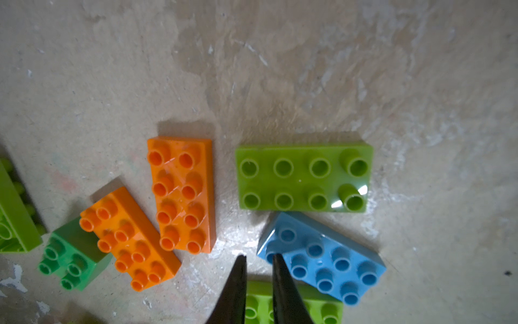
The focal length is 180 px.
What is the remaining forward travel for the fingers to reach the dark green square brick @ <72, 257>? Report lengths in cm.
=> 1.4
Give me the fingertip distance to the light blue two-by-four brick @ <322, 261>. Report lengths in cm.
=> 3.5
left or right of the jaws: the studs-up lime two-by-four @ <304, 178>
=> right
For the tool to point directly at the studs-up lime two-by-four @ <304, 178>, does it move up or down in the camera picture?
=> up
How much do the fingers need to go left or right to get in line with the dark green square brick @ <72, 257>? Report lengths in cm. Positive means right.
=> -11.8
